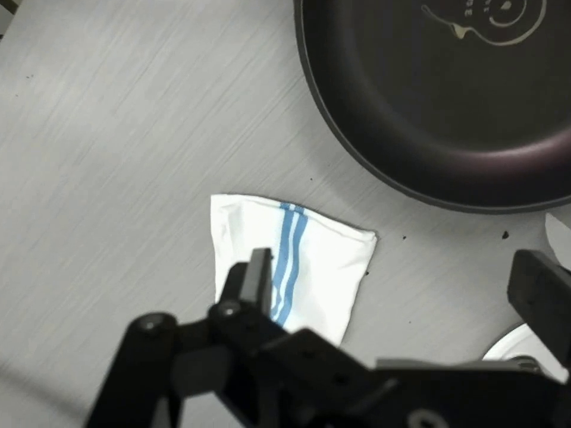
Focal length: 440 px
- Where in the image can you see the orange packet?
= no orange packet in this image
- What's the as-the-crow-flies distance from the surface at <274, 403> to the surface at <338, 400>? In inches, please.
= 0.9
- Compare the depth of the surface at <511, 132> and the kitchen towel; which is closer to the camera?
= surface at <511, 132>
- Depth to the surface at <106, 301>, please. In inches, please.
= 20.4
